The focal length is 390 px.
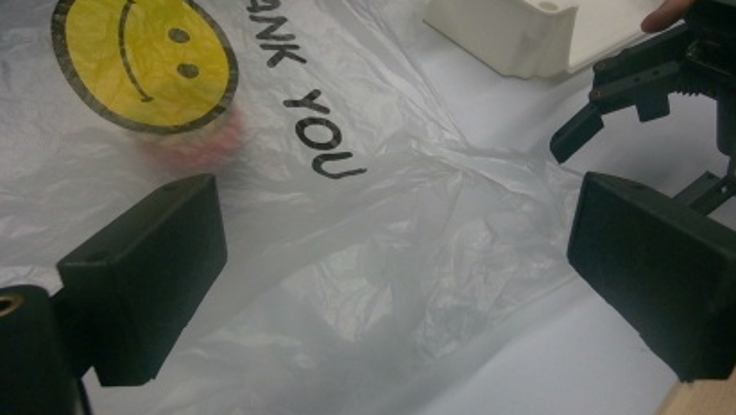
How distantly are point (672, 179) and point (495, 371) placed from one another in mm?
228

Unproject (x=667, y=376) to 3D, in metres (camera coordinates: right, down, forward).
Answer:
(0.172, 0.097, 0.220)

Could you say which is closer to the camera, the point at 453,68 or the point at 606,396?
the point at 606,396

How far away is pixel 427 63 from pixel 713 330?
0.373 meters

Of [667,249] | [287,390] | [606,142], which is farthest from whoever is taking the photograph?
[606,142]

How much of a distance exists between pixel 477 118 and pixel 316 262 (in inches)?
8.36

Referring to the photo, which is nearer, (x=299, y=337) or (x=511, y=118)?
(x=299, y=337)

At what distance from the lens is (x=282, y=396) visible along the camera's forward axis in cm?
20.5

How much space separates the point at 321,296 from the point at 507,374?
0.114m

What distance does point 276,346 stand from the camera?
0.204 meters

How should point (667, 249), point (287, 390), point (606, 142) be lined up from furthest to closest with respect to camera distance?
1. point (606, 142)
2. point (287, 390)
3. point (667, 249)

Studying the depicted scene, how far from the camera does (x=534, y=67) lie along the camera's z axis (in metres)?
0.359

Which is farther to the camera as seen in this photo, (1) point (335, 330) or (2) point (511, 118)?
(2) point (511, 118)

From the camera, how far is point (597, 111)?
261mm

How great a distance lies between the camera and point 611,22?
1.444 ft

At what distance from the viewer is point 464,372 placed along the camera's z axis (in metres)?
0.217

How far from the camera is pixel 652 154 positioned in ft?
1.069

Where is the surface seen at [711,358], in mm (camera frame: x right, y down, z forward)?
(58, 26, 65)

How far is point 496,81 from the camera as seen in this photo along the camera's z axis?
15.01 inches

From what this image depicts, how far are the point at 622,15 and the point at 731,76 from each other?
304 millimetres

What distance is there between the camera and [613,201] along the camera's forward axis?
0.266ft

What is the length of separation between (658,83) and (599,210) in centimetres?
21.7

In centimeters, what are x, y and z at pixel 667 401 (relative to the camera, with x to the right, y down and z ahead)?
(16.5, 10.7, 21.2)
